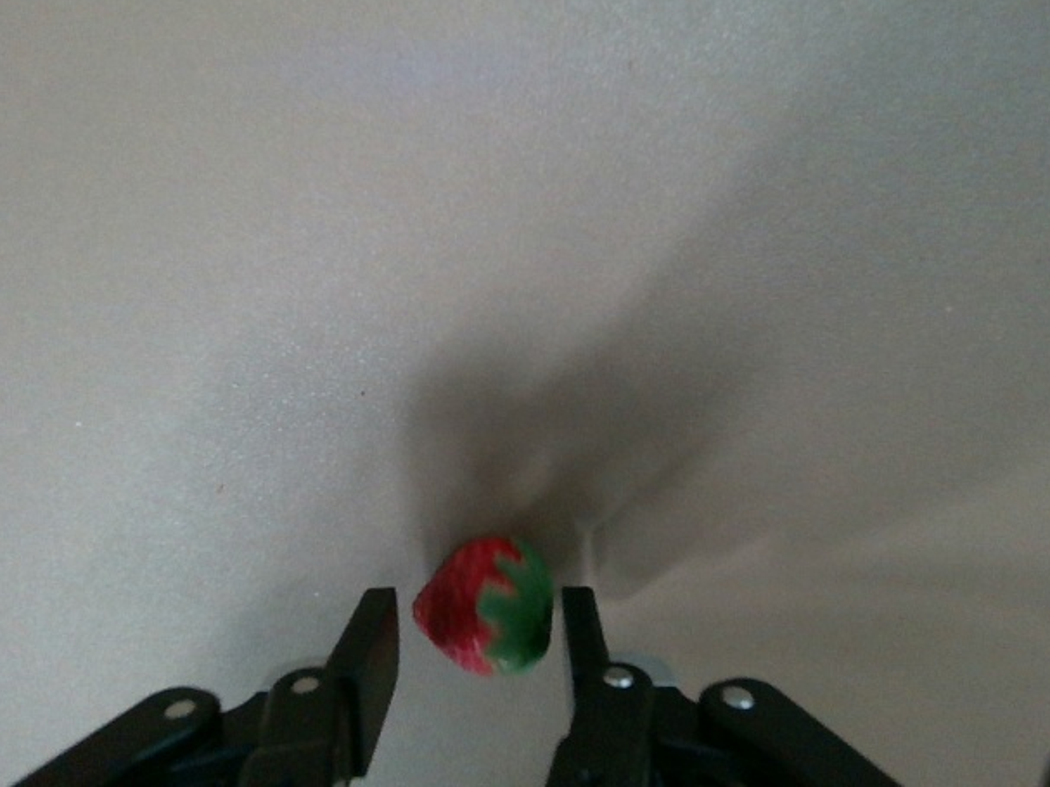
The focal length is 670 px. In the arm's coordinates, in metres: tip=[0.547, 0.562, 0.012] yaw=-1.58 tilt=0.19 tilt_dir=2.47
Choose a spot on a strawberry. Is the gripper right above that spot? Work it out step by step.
Strawberry: at (481, 609)
Going straight down, the gripper lands at: (479, 618)
Offset right in the picture ~ 0.003 m
Offset up in the picture ~ 0.011 m
Picture right, in the arm's axes = (cos(yaw), sin(yaw)) = (cos(-1.58), sin(-1.58)) = (-0.009, -1.000)
Picture up, in the arm's axes = (-sin(yaw), cos(yaw)) = (1.000, -0.009)
Move = offset right * picture right + offset up * picture up = 0.003 * (-0.009, -1.000) + 0.011 * (1.000, -0.009) = (0.011, -0.003) m
Goal = tip + move = (0.547, 0.562) + (0.011, -0.003) = (0.558, 0.559) m
Distance to move = sqrt(0.011**2 + (-0.003)**2) = 0.011 m
Lined up (within 0.02 m)? 0.011 < 0.02, so yes
